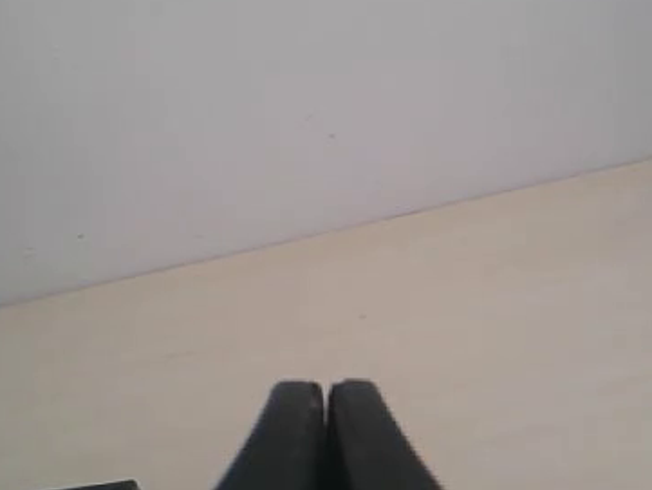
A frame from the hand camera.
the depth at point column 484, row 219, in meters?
0.697 meters.
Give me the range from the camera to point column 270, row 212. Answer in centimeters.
71.4 centimeters.
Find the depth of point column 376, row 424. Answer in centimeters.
10.3 centimeters.
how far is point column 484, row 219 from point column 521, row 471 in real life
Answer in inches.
11.3 inches.
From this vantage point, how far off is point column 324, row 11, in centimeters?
64.4 centimeters.
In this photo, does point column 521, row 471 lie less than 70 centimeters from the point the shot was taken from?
Yes.
